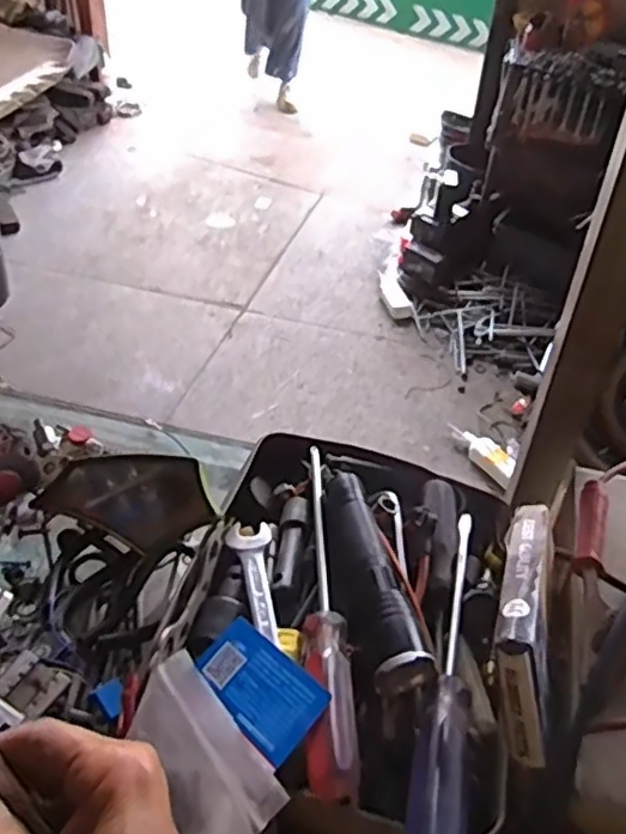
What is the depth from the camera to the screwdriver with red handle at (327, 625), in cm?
42.9
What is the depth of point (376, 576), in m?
0.42
